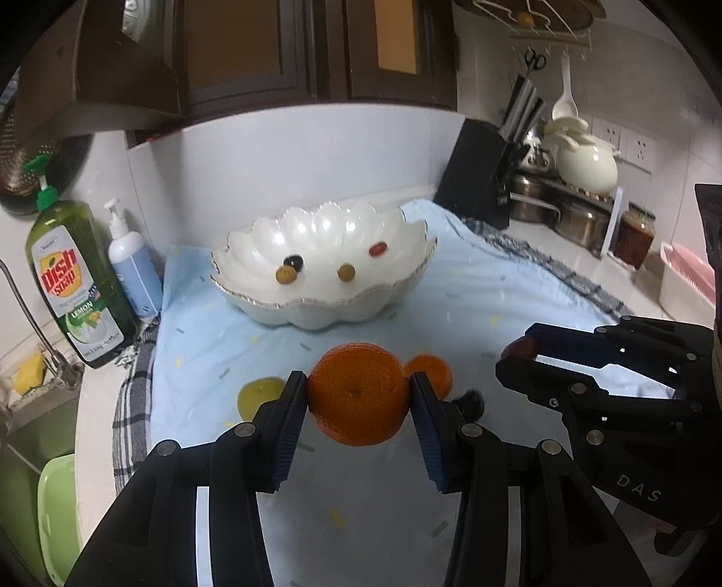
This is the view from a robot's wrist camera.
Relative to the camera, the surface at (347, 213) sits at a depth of 44.3 cm.
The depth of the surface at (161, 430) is 19.2 cm.
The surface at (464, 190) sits 50.8 cm from the camera.
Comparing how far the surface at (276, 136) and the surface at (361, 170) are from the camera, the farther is the surface at (361, 170).
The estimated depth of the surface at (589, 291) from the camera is 34.1 cm.
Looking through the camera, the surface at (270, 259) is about 40.6 cm away.
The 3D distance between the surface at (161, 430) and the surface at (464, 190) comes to 62.3 cm.
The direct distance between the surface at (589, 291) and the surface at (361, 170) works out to 46.7 cm.
